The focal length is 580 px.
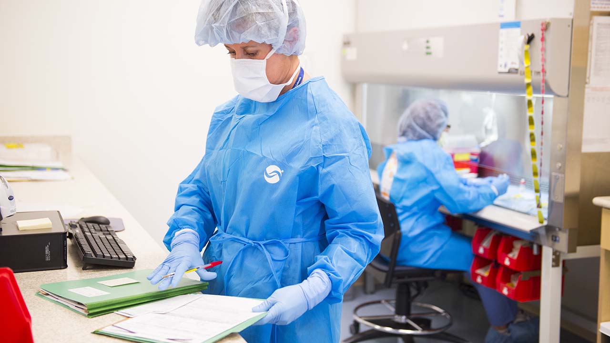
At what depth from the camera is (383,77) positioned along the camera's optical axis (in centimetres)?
326

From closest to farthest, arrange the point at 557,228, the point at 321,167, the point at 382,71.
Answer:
the point at 321,167
the point at 557,228
the point at 382,71

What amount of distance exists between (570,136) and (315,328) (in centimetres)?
136

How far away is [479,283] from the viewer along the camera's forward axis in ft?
8.89

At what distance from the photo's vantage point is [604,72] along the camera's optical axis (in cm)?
217

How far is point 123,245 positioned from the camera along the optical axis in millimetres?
1545

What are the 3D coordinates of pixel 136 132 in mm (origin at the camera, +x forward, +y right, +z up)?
(3365, -976, 225)

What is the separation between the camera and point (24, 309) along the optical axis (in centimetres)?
99

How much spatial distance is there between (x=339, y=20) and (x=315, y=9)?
0.17 m

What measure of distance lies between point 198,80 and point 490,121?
5.48 ft

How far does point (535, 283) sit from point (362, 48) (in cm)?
166

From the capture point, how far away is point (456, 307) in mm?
3459

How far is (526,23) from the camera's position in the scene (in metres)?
2.21

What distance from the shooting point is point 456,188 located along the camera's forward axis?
2607 mm

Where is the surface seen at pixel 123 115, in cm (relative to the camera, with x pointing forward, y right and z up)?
(333, -104, 32)

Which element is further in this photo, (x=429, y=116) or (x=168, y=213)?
(x=168, y=213)

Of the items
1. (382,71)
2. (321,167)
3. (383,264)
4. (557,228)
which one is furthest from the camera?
(382,71)

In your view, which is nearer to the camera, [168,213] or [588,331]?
[588,331]

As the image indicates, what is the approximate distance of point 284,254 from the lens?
1.31m

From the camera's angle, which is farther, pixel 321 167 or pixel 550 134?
pixel 550 134

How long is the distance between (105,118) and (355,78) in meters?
1.50

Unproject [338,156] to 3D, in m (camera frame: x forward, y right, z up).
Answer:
(1.27, 0.07, 0.03)

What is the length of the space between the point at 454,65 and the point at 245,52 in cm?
155
